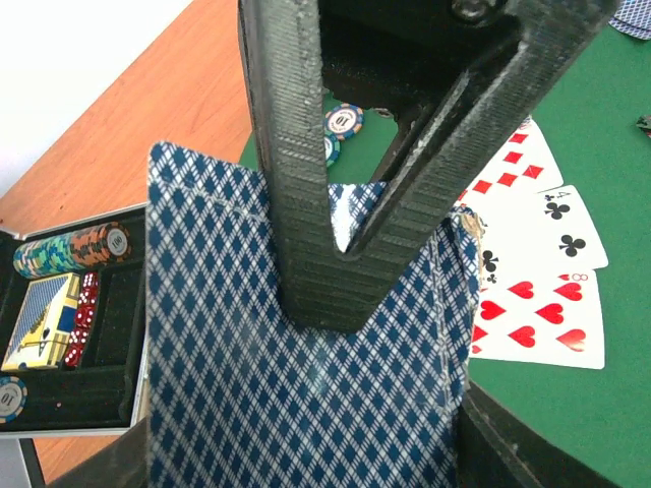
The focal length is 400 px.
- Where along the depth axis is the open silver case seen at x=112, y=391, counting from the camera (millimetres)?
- Approximately 344 mm
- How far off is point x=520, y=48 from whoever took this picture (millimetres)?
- Approximately 63 mm
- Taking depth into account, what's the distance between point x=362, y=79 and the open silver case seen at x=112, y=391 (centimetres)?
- Approximately 35.6 cm
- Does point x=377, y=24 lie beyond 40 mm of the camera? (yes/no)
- Yes
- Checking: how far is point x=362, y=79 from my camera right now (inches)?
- Approximately 3.8 in
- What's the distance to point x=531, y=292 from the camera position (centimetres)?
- Approximately 25.1 cm
